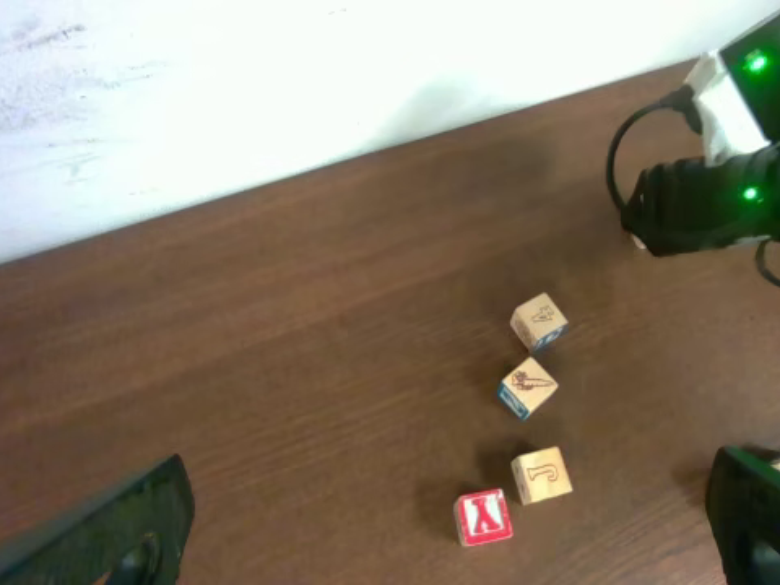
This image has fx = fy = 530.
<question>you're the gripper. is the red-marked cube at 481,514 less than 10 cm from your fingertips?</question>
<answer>no</answer>
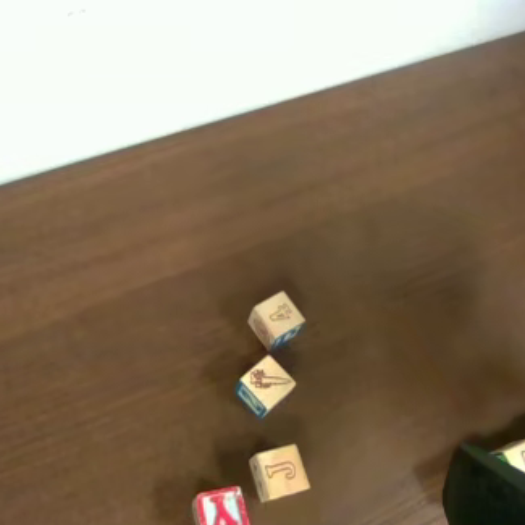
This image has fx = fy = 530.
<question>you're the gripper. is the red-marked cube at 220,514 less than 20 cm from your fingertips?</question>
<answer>no</answer>
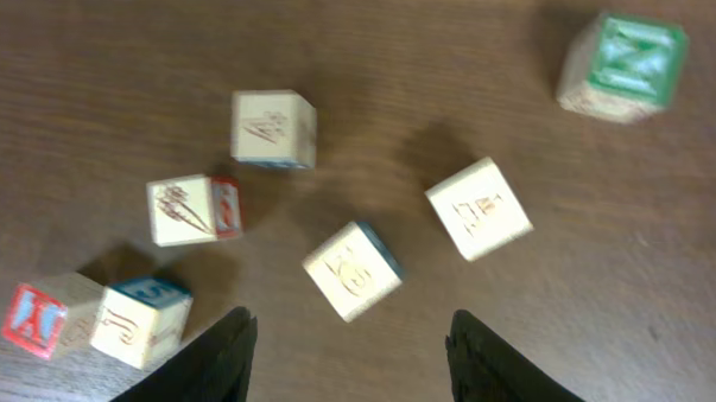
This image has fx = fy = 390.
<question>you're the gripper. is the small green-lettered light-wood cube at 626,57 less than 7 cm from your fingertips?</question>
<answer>no</answer>
